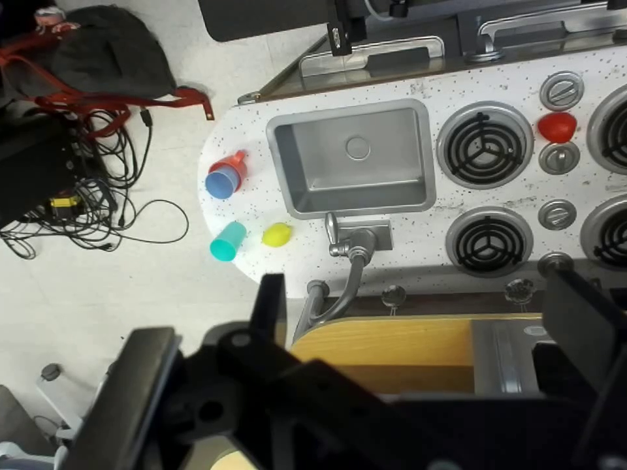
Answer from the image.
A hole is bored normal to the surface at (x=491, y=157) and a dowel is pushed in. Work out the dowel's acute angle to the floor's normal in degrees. around 4 deg
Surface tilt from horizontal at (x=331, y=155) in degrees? around 2 deg
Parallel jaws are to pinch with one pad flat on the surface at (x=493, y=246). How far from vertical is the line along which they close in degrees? around 3 deg
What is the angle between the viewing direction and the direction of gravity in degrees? around 35 deg
